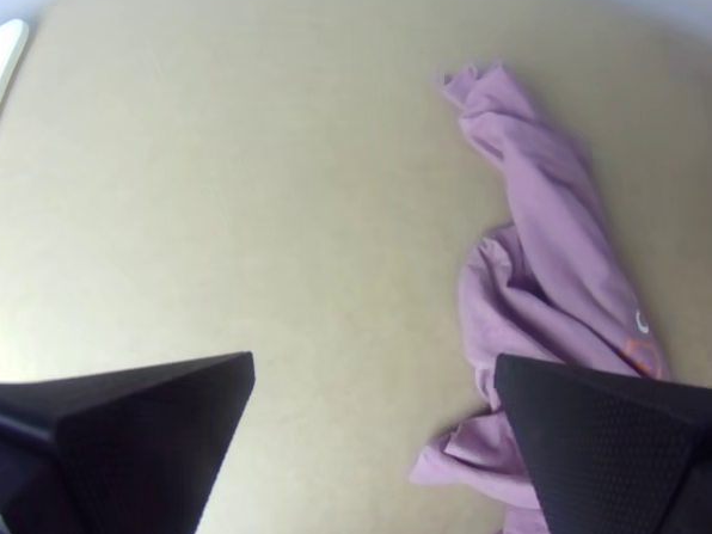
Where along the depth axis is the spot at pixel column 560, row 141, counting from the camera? 308 mm
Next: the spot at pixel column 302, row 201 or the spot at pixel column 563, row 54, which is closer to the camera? the spot at pixel column 302, row 201
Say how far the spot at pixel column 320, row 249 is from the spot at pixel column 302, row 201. 39 mm
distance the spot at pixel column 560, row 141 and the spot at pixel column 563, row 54 171 mm
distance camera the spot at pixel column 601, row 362 265 mm
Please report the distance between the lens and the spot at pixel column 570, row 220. 284 mm
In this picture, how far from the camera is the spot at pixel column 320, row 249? 290 mm
